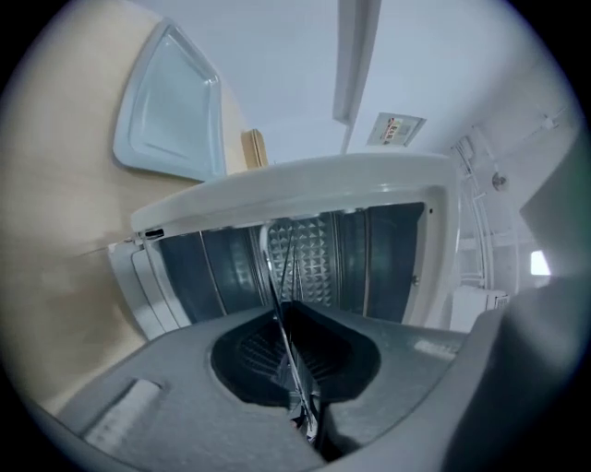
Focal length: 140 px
<question>distance camera the point at <314, 125>
Reply in plain English.</question>
<answer>About 1113 millimeters from the camera.</answer>
<question>distance camera the point at <315, 206>
Reply in plain English.</question>
<answer>About 88 millimeters from the camera.</answer>
<question>distance camera the point at <192, 148>
Reply in plain English.</question>
<answer>About 192 millimeters from the camera.</answer>
<question>distance camera the point at <229, 214>
Reply in plain English.</question>
<answer>About 95 millimeters from the camera.</answer>
<question>distance camera the point at <411, 159>
Reply in plain English.</question>
<answer>About 70 millimeters from the camera.</answer>
<question>distance camera the point at <278, 134>
Reply in plain English.</question>
<answer>About 1182 millimeters from the camera.</answer>
<question>How far back from the lens is the point at <307, 185>? Reply in plain English.</question>
<answer>Close to 85 millimeters.</answer>
